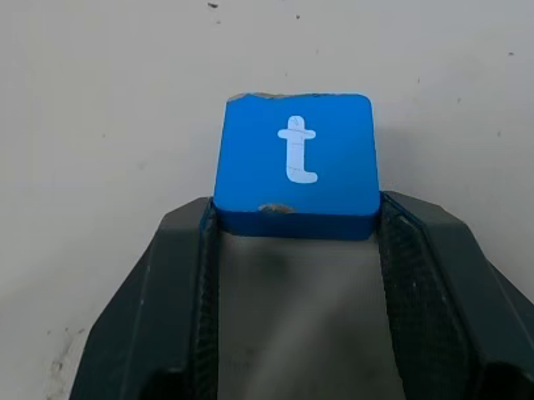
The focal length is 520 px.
how wide would u say the block at (297, 170) is
=> 2.9 cm
Find the distance between the block at (297, 170) and the camera.
=> 9.3 cm
